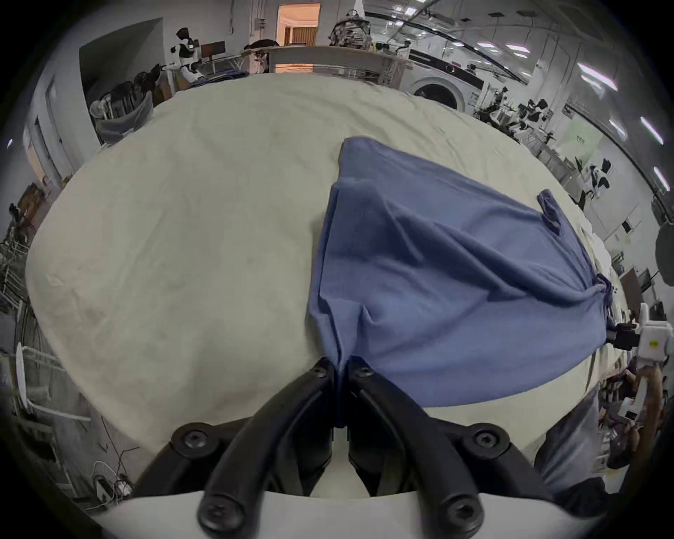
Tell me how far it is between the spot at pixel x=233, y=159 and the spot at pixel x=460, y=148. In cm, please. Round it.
My estimate is 41cm.
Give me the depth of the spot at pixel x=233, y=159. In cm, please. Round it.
Approximately 18cm.
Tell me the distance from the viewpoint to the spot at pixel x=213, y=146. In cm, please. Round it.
Depth: 20cm.
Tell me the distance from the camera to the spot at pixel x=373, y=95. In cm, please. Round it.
The spot at pixel x=373, y=95 sits about 42cm away.
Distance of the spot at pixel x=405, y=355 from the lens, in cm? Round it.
About 15cm.
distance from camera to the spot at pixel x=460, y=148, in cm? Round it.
Depth: 31cm.
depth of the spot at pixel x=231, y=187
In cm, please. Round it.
Somewhere near 17cm.
